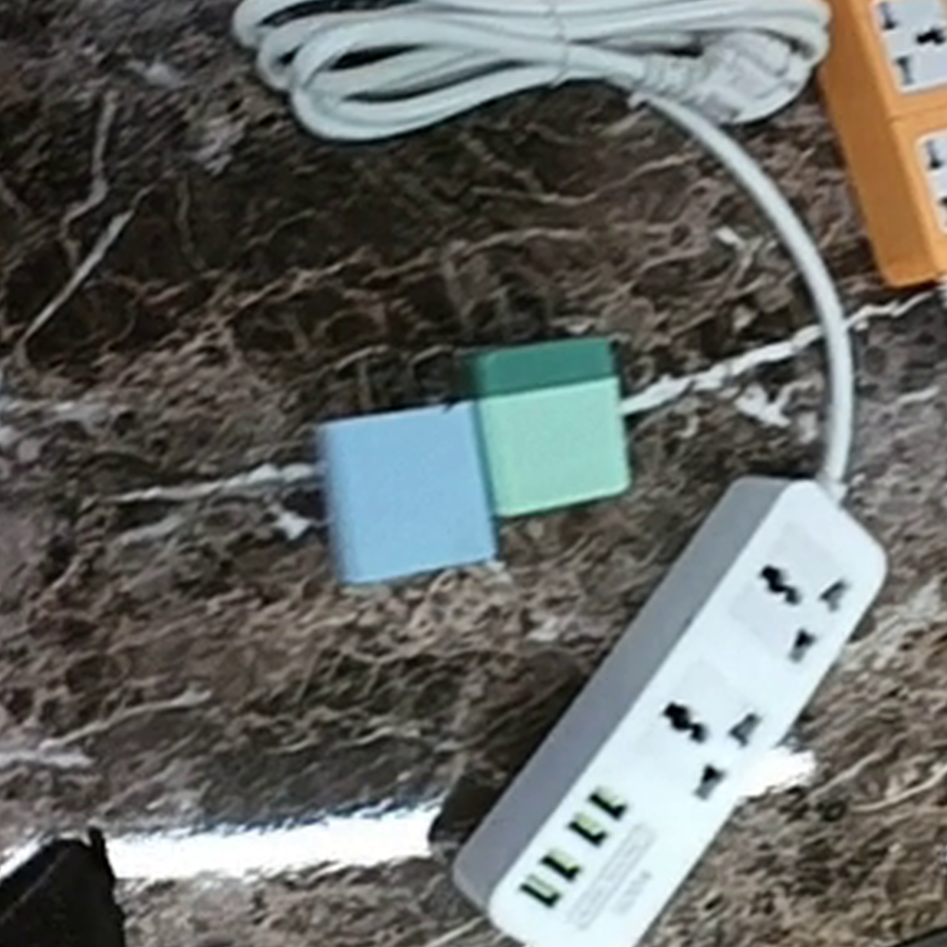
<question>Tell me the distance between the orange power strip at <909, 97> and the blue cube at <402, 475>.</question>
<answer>20.8cm</answer>
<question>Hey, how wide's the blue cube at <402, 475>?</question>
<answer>4.1cm</answer>
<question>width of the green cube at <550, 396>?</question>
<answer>4.0cm</answer>
